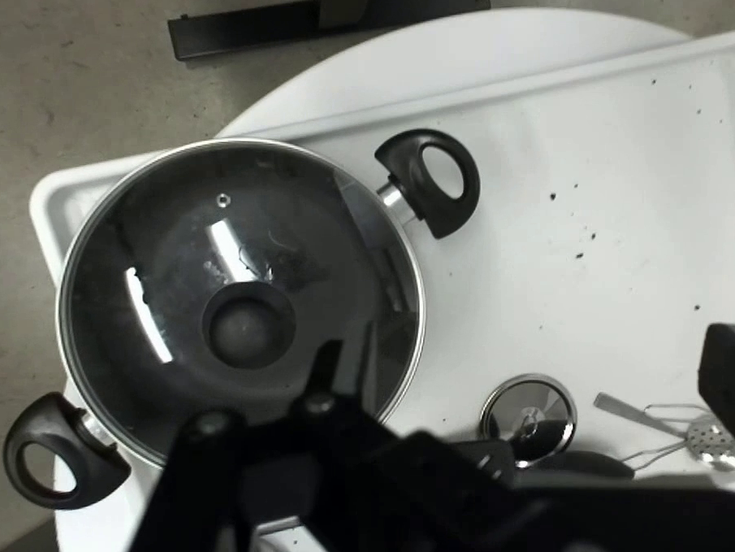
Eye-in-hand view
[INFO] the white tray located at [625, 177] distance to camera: 0.55 m.
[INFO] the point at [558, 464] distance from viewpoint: 0.56 m.
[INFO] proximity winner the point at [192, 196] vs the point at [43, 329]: The point at [192, 196].
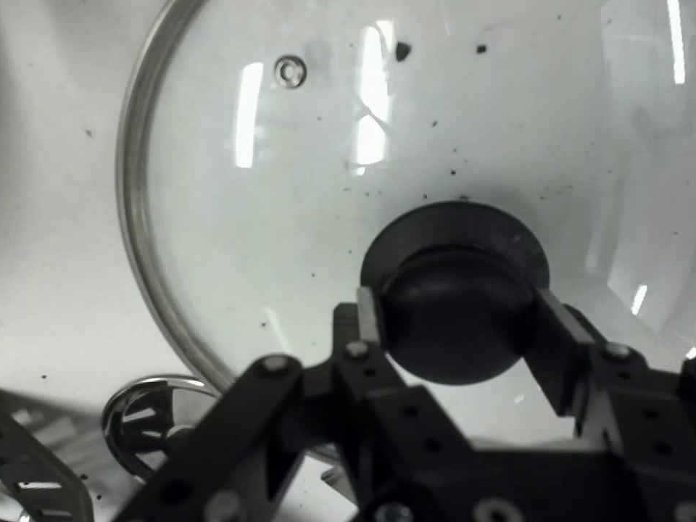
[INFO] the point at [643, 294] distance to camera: 0.22 m.
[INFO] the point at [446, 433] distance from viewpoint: 0.09 m.
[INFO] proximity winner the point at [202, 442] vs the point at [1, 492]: The point at [202, 442].
